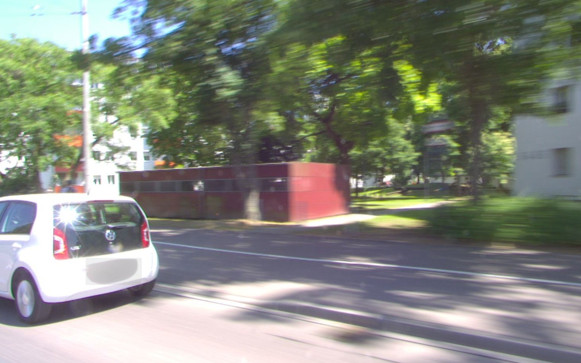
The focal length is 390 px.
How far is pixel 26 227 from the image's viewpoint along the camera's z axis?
16.5 feet

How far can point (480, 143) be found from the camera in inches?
352

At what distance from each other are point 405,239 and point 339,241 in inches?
65.3

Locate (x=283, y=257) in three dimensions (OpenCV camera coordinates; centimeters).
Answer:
(-13, 149, 796)

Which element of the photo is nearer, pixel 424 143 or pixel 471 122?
pixel 471 122

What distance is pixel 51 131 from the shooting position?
19360 mm

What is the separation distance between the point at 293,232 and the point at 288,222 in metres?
4.12

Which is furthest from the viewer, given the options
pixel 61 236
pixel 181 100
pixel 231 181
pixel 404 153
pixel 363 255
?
pixel 404 153

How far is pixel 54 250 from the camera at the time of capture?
4410mm

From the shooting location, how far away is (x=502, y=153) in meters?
31.7

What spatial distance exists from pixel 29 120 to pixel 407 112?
18906 mm

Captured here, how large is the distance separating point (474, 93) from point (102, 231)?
8187 mm

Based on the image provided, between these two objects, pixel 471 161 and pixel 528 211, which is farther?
pixel 471 161

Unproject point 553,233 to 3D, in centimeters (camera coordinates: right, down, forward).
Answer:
(526, 99, 751)

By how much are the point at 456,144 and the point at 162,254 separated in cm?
3533

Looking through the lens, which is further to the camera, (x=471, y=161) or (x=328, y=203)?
(x=328, y=203)

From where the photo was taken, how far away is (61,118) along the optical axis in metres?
18.9

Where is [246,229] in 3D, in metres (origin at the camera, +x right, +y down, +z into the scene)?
(-1.38, 1.46, 12.50)

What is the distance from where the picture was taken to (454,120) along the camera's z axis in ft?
121

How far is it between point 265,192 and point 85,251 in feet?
37.2

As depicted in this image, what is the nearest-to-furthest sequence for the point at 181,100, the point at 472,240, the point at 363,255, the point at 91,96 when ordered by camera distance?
the point at 363,255
the point at 472,240
the point at 181,100
the point at 91,96

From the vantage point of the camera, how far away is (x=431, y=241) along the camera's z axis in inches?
344

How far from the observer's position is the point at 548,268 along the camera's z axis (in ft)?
19.8
